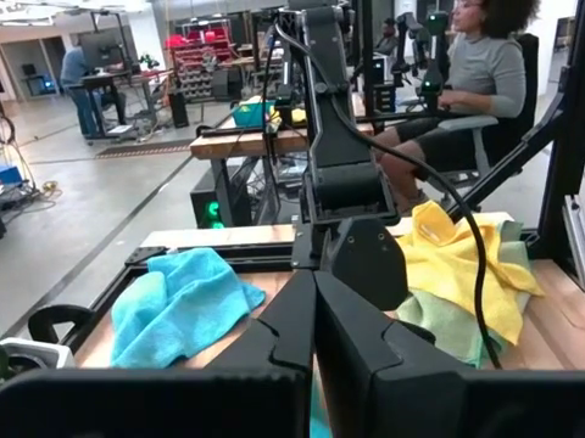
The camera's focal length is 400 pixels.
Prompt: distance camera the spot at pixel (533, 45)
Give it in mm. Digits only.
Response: 1752

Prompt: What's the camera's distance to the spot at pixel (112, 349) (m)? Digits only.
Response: 0.519

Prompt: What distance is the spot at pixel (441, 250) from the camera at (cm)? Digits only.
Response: 56.9

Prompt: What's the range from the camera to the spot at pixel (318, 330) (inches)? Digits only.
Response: 3.4

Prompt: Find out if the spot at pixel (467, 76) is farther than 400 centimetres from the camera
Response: No

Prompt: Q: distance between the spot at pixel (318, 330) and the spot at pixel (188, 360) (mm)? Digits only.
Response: 491

